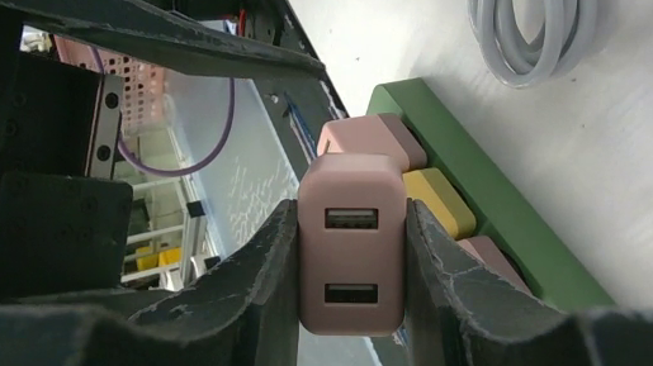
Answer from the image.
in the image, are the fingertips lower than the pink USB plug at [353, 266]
no

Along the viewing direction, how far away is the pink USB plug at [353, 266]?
12.9 centimetres

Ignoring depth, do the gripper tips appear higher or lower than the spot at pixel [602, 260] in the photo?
higher

